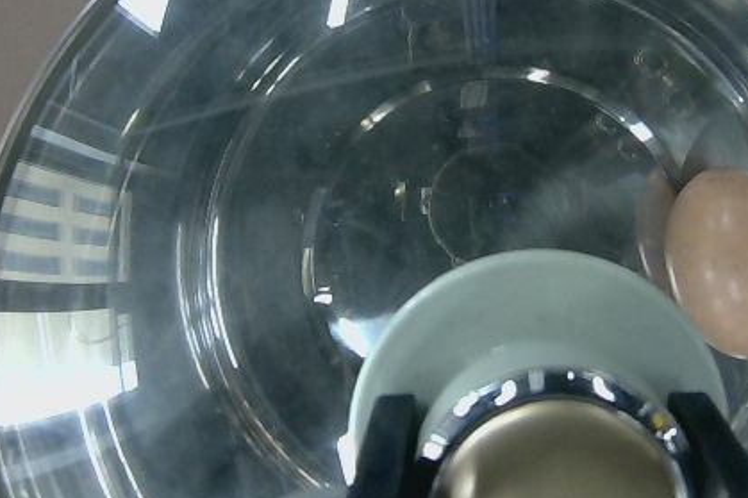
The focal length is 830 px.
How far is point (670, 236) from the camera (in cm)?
25.9
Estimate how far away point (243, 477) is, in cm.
22.9
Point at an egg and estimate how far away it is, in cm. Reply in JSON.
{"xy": [738, 268], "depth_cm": 24.0}
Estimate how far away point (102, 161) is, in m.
0.191
